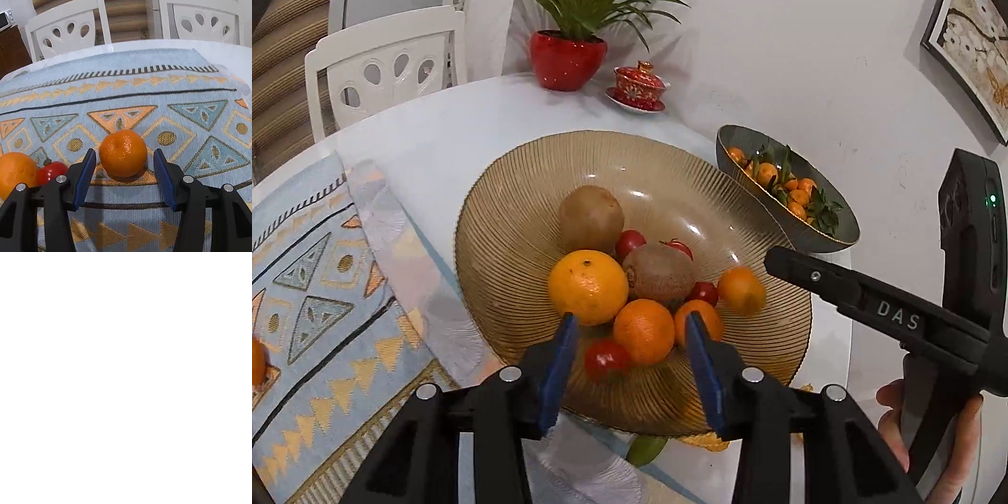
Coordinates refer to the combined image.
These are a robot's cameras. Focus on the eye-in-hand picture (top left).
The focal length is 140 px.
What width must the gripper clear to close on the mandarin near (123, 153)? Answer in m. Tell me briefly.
Just about 0.041 m.
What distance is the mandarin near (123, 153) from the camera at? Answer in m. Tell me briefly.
Close to 0.110 m.
